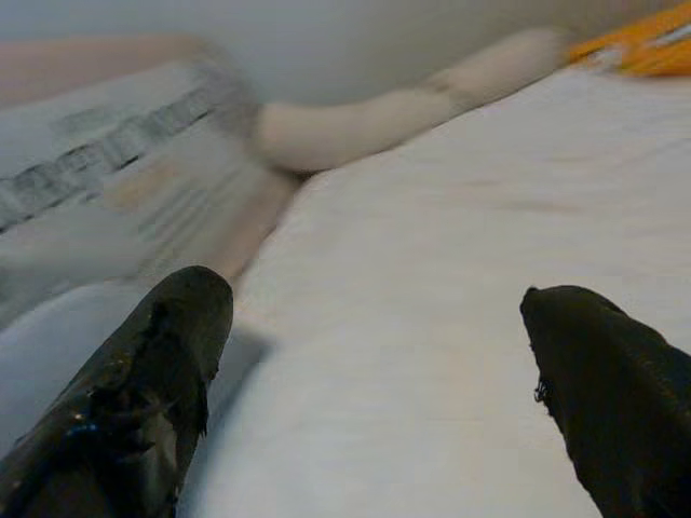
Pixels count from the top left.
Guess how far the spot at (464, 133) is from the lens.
It's 86.1 centimetres away.
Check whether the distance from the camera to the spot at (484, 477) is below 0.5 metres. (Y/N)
Y
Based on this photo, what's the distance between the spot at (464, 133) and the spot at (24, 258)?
~74.7 centimetres
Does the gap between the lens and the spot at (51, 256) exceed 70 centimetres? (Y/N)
N
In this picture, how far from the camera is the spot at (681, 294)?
Approximately 30.3 centimetres.
